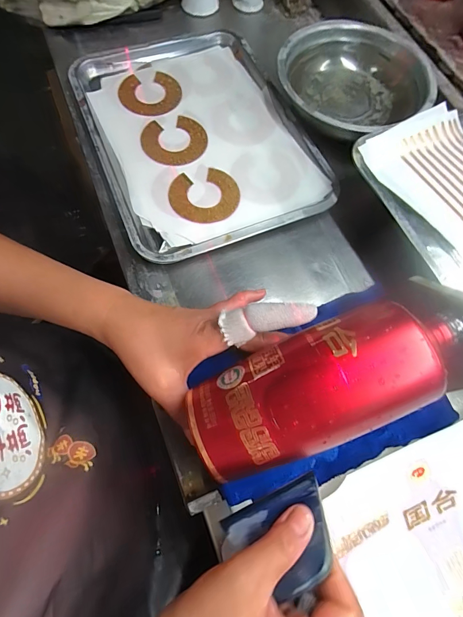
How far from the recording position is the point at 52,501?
22.7 cm

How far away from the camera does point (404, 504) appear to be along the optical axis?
0.953ft

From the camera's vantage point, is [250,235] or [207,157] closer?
[250,235]

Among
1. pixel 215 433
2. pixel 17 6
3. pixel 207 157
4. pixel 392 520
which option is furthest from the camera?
pixel 17 6

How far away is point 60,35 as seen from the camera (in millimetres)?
501

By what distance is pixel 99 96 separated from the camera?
1.504 ft

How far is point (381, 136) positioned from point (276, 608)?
1.416 feet

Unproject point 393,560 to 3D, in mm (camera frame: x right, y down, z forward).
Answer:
(136, 211, 280)

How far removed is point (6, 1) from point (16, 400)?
23.77 inches

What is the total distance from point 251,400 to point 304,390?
0.04 m

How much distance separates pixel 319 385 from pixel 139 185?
32.0 cm

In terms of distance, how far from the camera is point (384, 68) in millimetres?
468

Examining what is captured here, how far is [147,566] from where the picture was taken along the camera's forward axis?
1.013 feet

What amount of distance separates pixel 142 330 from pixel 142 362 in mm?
25

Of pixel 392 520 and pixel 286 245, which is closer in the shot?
pixel 392 520

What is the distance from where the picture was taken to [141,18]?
0.52 m

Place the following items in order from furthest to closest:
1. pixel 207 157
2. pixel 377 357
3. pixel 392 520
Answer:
1. pixel 207 157
2. pixel 392 520
3. pixel 377 357

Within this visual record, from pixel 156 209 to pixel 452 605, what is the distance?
46.6 cm

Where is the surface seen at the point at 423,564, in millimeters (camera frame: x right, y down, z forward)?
(164, 219, 286)

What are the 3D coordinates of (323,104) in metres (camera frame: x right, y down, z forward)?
(0.126, -0.281, 0.461)

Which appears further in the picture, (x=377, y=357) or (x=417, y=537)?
(x=417, y=537)

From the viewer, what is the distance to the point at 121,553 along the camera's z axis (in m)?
0.27

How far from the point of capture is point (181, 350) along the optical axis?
25.7cm
